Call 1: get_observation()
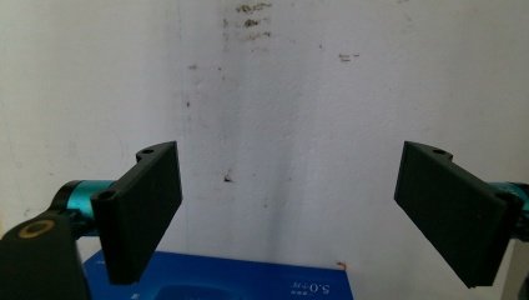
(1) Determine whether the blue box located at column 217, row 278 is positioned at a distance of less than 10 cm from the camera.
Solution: No.
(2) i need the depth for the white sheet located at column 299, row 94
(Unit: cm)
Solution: 22.5 cm.
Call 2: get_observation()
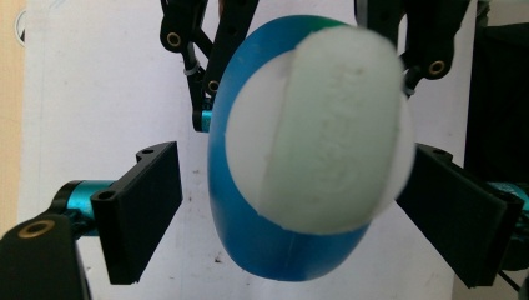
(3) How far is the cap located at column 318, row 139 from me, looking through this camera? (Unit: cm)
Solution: 6.6 cm.
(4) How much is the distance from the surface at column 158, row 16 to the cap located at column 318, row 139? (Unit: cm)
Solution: 31.1 cm.
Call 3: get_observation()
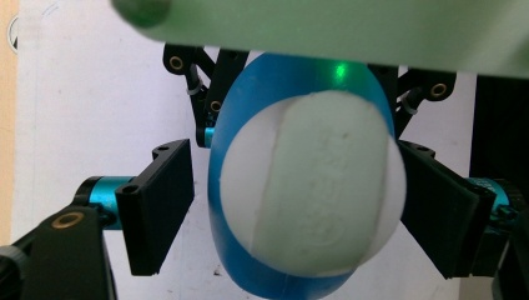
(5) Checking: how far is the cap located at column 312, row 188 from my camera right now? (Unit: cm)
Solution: 5.3 cm.
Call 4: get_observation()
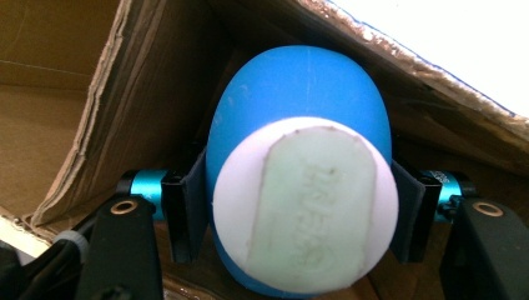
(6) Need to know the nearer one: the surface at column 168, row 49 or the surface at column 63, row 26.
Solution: The surface at column 168, row 49.
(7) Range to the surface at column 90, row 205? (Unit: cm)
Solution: 8.1 cm.
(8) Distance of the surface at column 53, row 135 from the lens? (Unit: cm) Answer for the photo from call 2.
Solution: 31.3 cm.
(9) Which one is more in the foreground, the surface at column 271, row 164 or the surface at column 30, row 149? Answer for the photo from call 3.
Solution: The surface at column 271, row 164.
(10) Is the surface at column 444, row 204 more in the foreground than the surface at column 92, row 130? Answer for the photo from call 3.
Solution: Yes.
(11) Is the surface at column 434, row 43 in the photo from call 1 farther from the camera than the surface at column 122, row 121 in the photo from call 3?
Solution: No.
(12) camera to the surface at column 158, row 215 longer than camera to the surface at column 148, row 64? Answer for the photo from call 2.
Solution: No.
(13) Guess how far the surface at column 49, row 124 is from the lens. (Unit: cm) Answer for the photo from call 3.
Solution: 30.6 cm.
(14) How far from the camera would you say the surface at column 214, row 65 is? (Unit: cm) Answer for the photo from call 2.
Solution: 14.2 cm.
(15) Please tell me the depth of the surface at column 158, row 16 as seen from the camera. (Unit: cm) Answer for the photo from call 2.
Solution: 30.5 cm.
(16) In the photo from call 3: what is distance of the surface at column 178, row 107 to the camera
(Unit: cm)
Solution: 29.6 cm.
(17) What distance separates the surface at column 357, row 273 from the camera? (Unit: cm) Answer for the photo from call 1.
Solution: 25.5 cm.
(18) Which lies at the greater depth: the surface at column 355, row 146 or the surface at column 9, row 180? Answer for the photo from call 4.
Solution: The surface at column 9, row 180.
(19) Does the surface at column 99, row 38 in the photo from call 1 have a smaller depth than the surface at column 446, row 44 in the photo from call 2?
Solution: No.
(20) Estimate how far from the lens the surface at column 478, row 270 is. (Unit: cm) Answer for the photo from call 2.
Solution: 6.9 cm.
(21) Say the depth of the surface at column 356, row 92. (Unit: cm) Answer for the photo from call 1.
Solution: 22.1 cm.
